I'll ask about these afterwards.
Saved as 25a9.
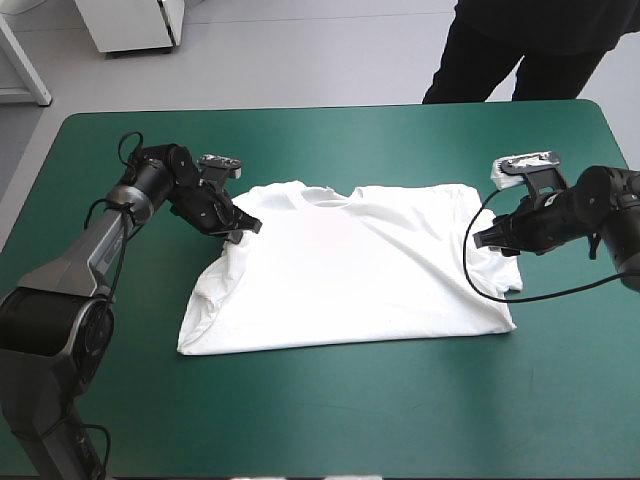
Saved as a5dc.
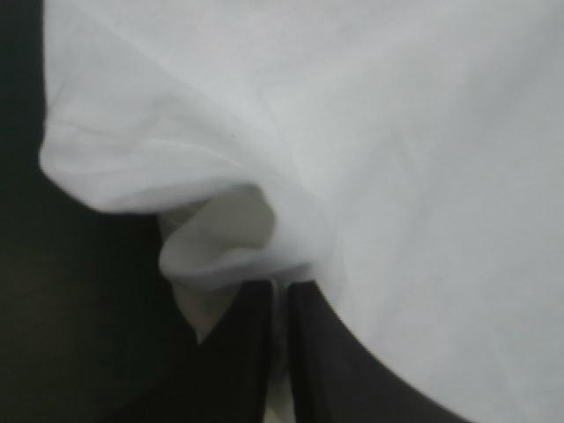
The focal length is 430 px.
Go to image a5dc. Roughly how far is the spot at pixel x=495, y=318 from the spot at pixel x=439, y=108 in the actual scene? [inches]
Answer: 3.7 inches
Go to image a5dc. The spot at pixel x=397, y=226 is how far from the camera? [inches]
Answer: 6.7 inches
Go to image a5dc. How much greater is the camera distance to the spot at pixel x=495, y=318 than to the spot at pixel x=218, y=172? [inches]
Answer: 1.7 inches
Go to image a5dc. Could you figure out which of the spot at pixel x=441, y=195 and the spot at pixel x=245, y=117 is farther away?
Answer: the spot at pixel x=441, y=195
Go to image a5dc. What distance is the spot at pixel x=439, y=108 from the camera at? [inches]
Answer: 6.5 inches
